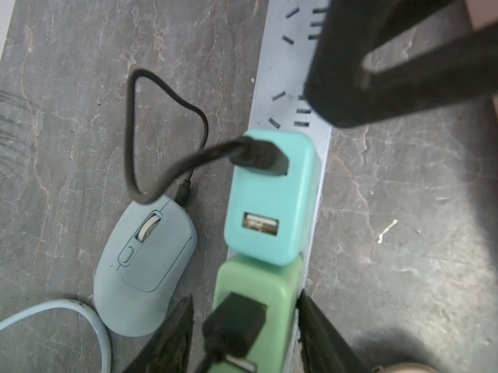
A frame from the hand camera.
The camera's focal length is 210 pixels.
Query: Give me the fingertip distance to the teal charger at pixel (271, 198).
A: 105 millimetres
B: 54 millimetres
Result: B
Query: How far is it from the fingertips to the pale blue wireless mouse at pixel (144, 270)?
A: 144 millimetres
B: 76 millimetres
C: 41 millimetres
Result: B
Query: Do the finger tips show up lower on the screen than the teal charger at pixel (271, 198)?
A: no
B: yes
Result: B
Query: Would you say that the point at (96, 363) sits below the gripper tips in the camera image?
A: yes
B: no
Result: A
